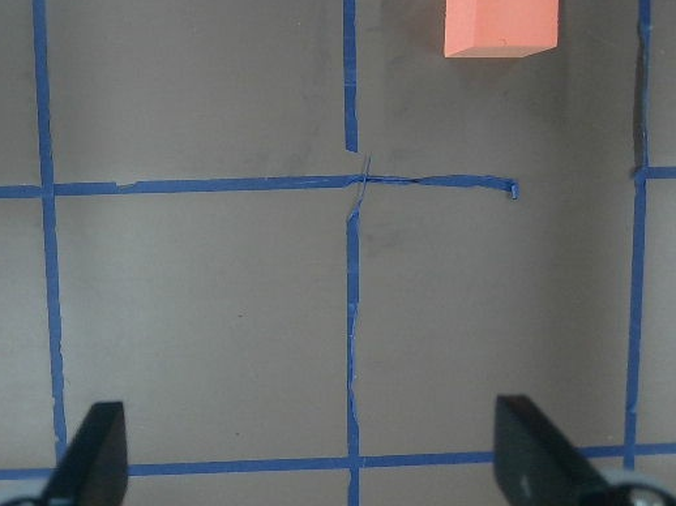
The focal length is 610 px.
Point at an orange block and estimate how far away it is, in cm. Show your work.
Position in the image: (503, 0)
Edge pixels: (446, 7), (557, 9)
Apparent size = √((557 - 446)² + (9 - 7)²) = 111 px
Real size ≈ 7.8 cm
Distance from the camera = focal length · real size / apparent size = 610 · 7.8 / 111 = 42.9 cm
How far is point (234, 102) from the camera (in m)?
0.48
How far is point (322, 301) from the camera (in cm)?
49.4
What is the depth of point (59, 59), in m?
0.47
